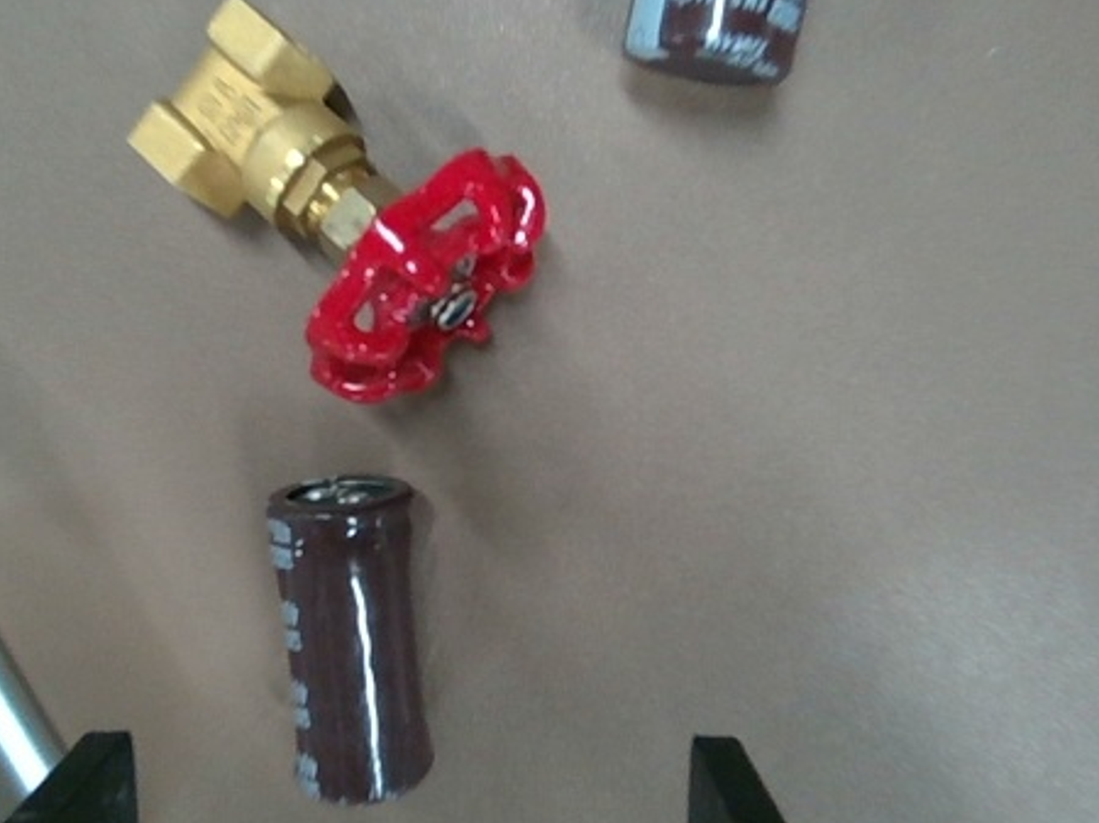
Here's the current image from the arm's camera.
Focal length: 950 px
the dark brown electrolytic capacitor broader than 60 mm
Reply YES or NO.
NO

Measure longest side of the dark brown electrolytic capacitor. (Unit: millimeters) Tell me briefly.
I make the dark brown electrolytic capacitor about 65 mm.

